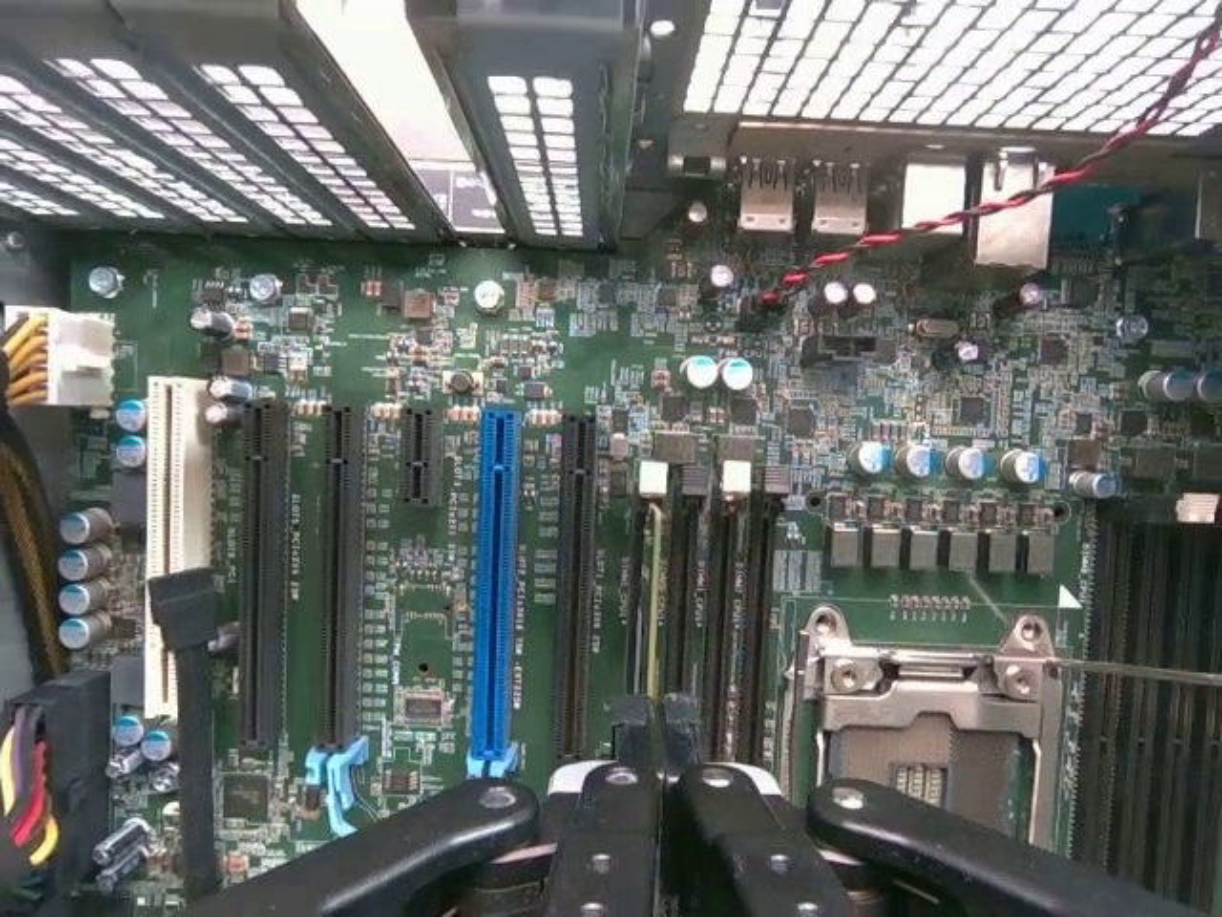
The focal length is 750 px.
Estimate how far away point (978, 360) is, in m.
0.198
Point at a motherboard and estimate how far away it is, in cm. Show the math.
Position in the image: (493, 491)
Edges: (73, 574), (1092, 564)
Size in the image = sqrt((1092 - 73)^2 + (574 - 564)^2) = 1019 px
Physical size: about 27.0 cm
Distance from the camera = focal length * physical size / size in the image = 750 * 27.0 / 1019 = 19.9 cm
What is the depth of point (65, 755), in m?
0.183
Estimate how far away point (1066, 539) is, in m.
0.202
